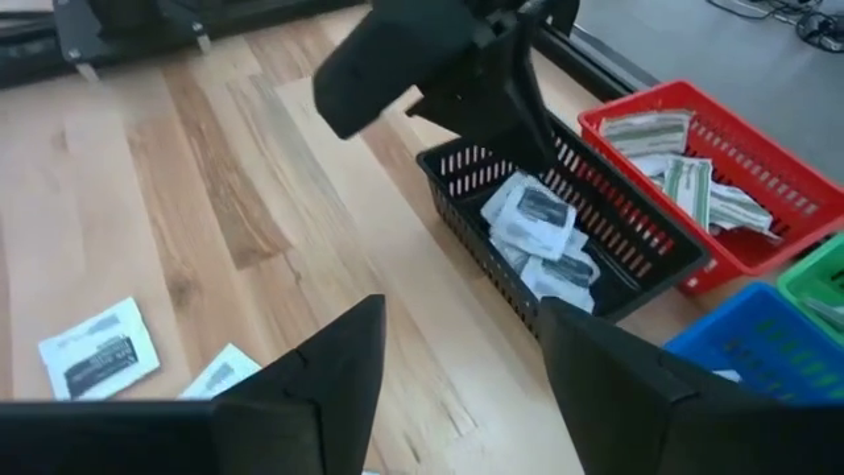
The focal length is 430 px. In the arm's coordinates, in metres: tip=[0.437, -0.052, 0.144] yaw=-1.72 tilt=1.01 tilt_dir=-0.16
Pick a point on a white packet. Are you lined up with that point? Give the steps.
White packet: at (98, 356)
Spot straight below the gripper: (440, 445)
Error right in the image ≈ -0.202 m
Error up in the image ≈ 0.043 m
Image right, in the arm's axes = (cos(yaw), sin(yaw)) = (cos(-1.72), sin(-1.72)) = (-0.149, -0.989)
Image up, in the arm's axes = (-sin(yaw), cos(yaw)) = (0.989, -0.149)
Move = error right × image right + error up × image up = -0.202 × (-0.149, -0.989) + 0.043 × (0.989, -0.149) = (0.073, 0.193) m
Target = tip + move = (0.437, -0.052) + (0.073, 0.193) = (0.510, 0.141) m
Length of the move = √(0.073² + 0.193²) = 0.206 m
Lined up (within 0.02 m)? 0.206 ≥ 0.02, so no
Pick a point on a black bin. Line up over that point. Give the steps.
Black bin: at (646, 252)
Spot straight below the gripper: (440, 445)
Error right in the image ≈ 0.134 m
Error up in the image ≈ 0.110 m
Image right, in the arm's axes = (cos(yaw), sin(yaw)) = (cos(-1.72), sin(-1.72)) = (-0.149, -0.989)
Image up, in the arm's axes = (-sin(yaw), cos(yaw)) = (0.989, -0.149)
Move = error right × image right + error up × image up = 0.134 × (-0.149, -0.989) + 0.110 × (0.989, -0.149) = (0.089, -0.149) m
Target = tip + move = (0.437, -0.052) + (0.089, -0.149) = (0.526, -0.201) m
Length of the move = √(0.089² + (-0.149)²) = 0.174 m
Lined up to begin with (within 0.02 m)? 0.174 ≥ 0.02, so no
